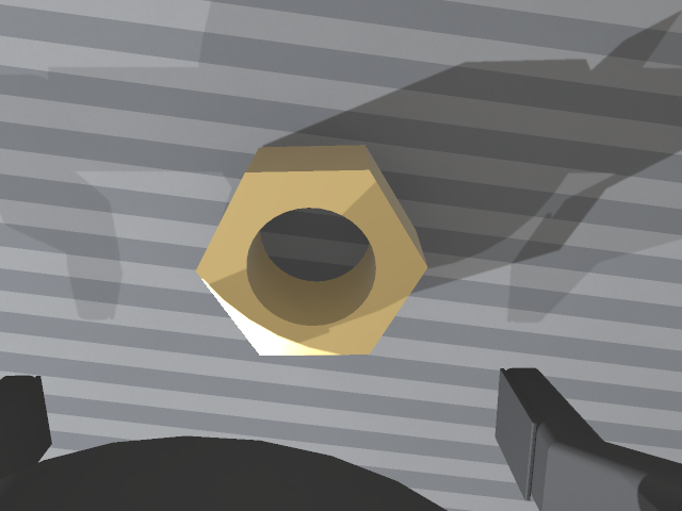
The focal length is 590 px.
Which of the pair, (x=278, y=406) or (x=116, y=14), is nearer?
(x=116, y=14)

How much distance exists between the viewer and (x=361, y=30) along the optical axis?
9.6cm

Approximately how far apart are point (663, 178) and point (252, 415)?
0.092 m

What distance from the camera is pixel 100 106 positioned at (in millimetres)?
101

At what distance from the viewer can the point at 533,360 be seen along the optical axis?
0.397 ft

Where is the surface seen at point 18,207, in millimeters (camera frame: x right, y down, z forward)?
(-59, -9, 108)

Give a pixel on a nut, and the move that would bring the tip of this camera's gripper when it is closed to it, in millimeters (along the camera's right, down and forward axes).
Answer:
(301,303), offset (4, -17, 6)

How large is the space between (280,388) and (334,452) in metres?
0.020

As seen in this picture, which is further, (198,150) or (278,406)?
(278,406)

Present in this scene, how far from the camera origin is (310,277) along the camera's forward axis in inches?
4.48

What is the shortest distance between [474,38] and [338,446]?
0.285ft

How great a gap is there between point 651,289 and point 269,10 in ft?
0.284

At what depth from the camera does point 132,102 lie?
10.1 centimetres

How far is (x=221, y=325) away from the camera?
11.8cm

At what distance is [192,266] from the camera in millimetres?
113

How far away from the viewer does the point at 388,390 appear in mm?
124

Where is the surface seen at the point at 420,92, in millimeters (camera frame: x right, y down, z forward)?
(13, -27, 100)
